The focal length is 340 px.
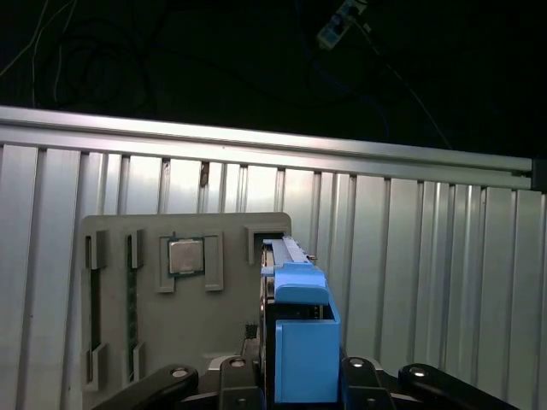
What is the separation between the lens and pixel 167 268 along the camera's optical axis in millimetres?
327

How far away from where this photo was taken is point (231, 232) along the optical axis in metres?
0.345

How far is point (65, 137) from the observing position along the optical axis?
1.100 feet

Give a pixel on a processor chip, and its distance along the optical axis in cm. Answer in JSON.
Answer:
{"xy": [181, 255], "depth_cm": 33.0}

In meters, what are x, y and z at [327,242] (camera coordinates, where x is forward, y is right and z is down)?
(0.368, 0.059, 0.035)

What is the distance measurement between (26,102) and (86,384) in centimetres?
115.8

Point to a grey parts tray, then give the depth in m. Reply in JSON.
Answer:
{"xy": [223, 325], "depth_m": 0.341}

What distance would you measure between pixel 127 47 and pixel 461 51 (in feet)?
4.046

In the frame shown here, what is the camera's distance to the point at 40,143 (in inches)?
13.05

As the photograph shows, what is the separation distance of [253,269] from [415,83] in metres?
1.203

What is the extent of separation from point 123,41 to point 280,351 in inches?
51.33

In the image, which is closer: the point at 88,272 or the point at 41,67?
the point at 88,272

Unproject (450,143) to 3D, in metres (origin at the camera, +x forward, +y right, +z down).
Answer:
(1.276, 0.674, -0.250)

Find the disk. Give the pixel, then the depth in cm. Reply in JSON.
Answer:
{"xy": [303, 342], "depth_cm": 10.8}

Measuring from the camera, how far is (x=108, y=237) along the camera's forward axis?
1.074ft

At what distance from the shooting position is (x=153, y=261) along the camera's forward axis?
32.9cm

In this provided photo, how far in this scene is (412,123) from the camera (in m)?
1.261

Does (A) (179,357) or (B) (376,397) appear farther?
(A) (179,357)

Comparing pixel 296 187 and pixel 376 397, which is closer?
pixel 376 397

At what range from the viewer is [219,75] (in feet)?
3.831
